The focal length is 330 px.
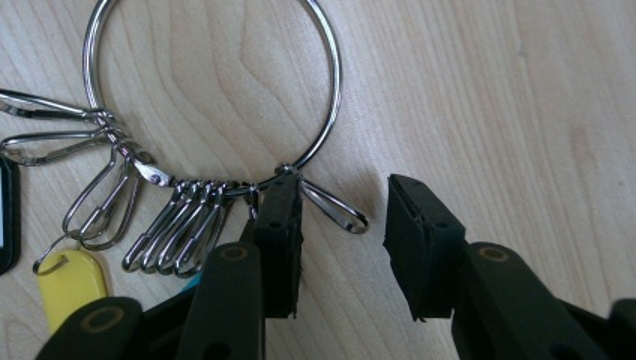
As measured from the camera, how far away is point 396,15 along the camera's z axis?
0.117m

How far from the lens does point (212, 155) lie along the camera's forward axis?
0.388ft

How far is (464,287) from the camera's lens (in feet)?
0.220

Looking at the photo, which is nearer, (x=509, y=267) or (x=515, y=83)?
(x=509, y=267)

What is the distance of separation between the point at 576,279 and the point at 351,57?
0.127 meters

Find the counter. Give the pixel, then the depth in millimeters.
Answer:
[488, 90], 122 millimeters

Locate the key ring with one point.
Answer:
(213,98)

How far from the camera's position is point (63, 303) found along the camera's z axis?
0.118 m

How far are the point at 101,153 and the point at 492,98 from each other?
145 millimetres

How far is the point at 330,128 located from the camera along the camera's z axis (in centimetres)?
11.9

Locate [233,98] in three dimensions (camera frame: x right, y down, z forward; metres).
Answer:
(-0.030, -0.029, 0.117)

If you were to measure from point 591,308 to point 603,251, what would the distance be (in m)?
0.024

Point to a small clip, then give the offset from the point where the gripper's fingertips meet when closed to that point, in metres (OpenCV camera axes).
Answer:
(338, 209), offset (-0.001, 0.005, 0.010)

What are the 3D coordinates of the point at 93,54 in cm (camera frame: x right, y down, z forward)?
(-7.8, -4.3, 11.2)

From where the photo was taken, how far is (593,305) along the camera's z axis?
133 millimetres

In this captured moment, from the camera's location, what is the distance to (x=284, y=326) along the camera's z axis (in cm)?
12.6

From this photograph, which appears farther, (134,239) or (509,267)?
(134,239)

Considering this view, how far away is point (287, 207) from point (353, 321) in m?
0.072

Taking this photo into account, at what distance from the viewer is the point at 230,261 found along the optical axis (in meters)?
0.067
